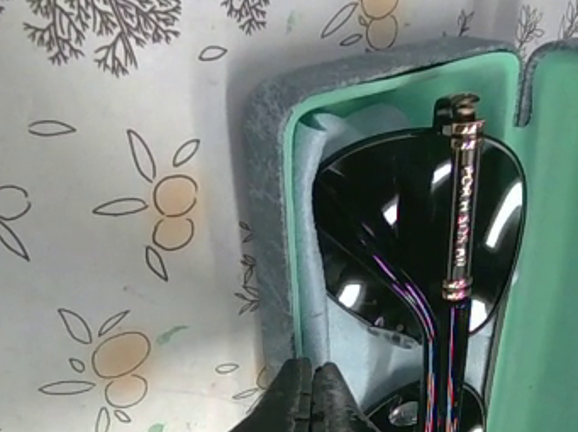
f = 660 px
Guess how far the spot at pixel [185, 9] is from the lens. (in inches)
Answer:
4.9
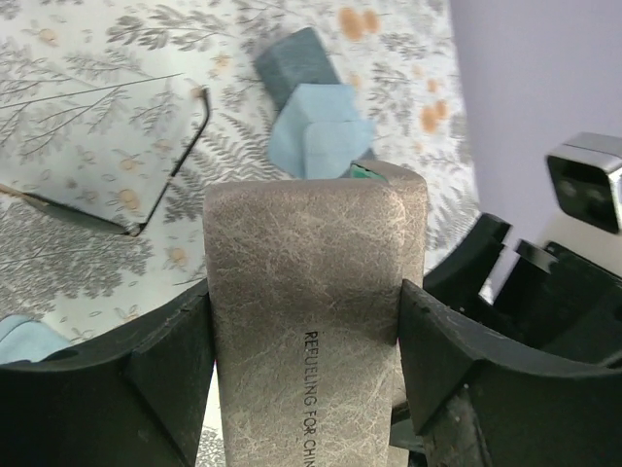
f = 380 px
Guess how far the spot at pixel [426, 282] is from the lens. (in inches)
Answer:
9.3
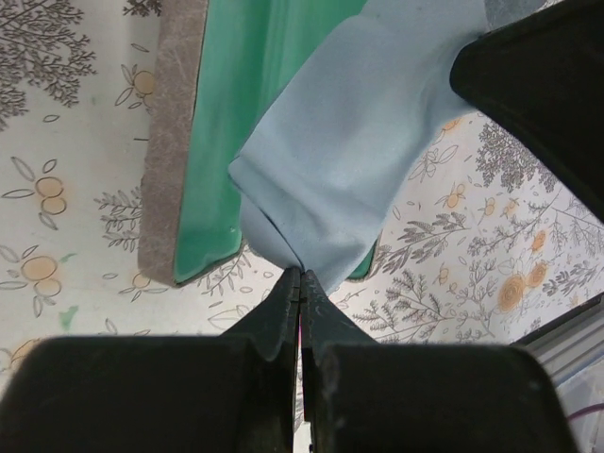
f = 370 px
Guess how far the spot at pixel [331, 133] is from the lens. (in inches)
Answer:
5.1
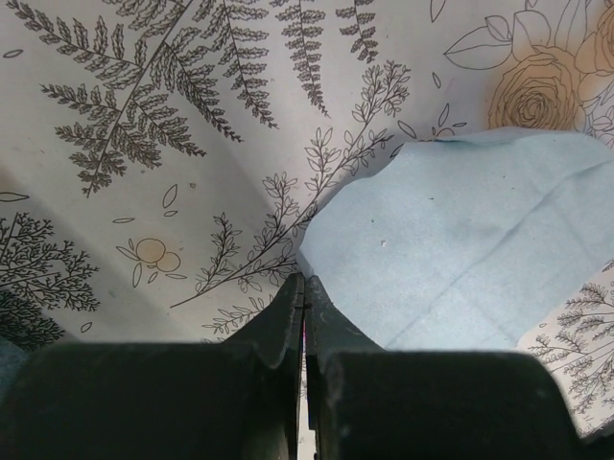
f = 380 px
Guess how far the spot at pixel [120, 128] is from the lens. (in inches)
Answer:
4.6
